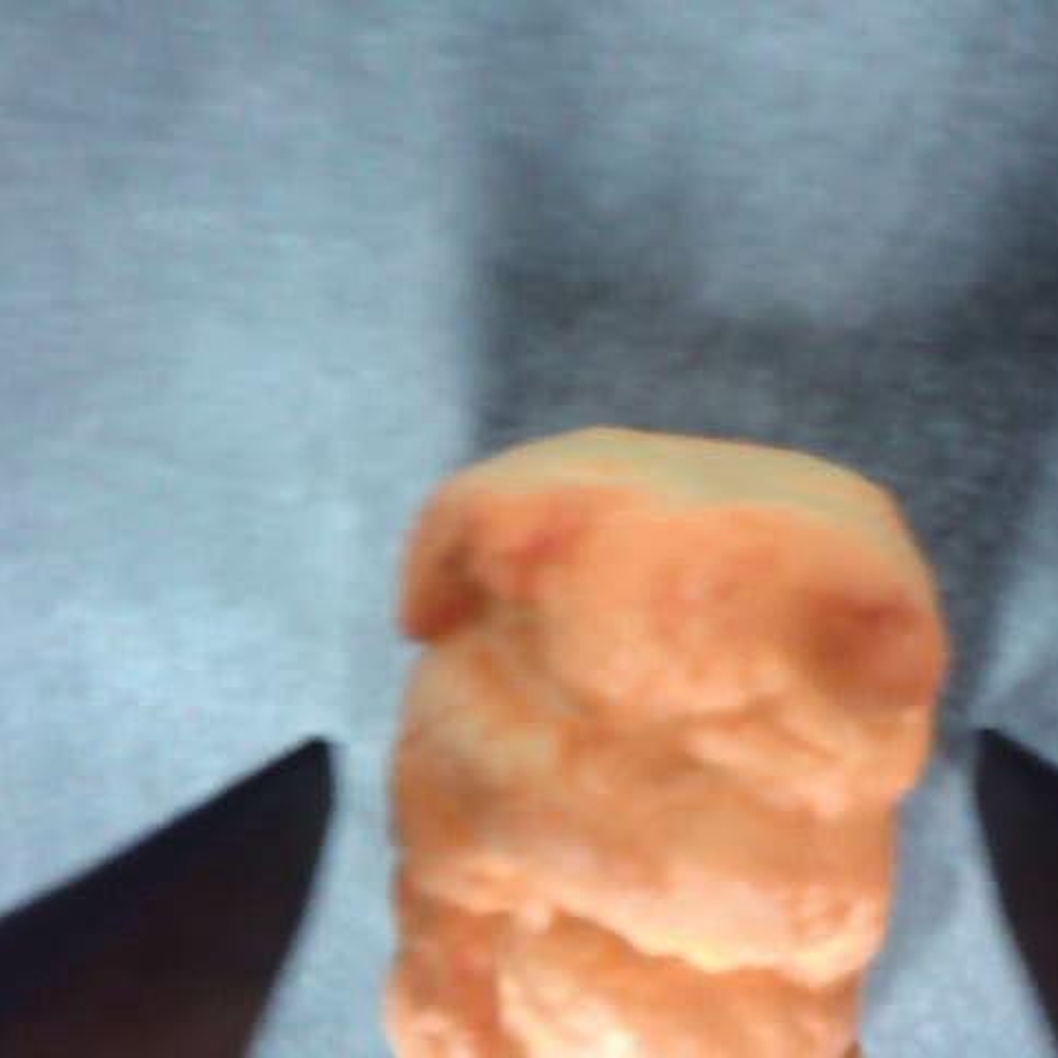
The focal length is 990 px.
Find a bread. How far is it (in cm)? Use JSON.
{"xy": [679, 673], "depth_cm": 8.8}
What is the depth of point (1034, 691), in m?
0.126
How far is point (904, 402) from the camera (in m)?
0.117
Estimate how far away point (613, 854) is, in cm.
9.0
